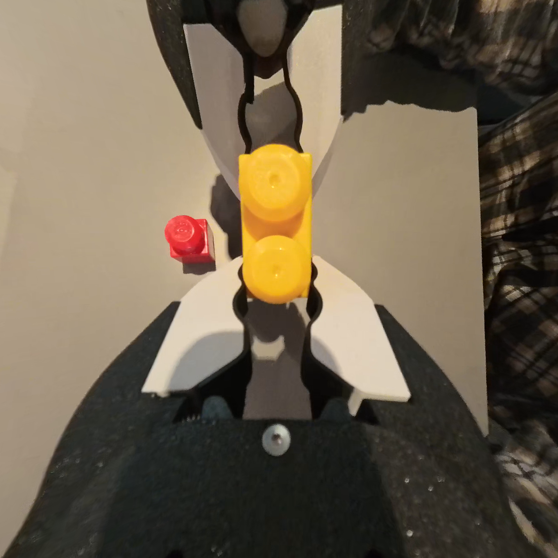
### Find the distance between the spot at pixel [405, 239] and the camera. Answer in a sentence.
The estimated depth of the spot at pixel [405, 239] from the camera is 26 centimetres.

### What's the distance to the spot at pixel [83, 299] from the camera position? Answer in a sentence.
In this image, the depth of the spot at pixel [83, 299] is roughly 22 centimetres.

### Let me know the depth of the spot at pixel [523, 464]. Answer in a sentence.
Seen from the camera, the spot at pixel [523, 464] lies at a depth of 20 centimetres.

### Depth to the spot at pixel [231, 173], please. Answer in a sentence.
The camera is separated from the spot at pixel [231, 173] by 14 centimetres.

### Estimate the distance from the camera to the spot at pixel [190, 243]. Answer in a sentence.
Looking through the camera, the spot at pixel [190, 243] is about 18 centimetres away.

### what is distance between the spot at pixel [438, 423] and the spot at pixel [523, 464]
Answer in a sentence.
The actual distance between the spot at pixel [438, 423] and the spot at pixel [523, 464] is close to 26 centimetres.

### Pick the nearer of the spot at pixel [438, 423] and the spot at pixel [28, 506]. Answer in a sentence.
Looking at the spot at pixel [438, 423] and the spot at pixel [28, 506], the camera sits closer to the spot at pixel [438, 423].

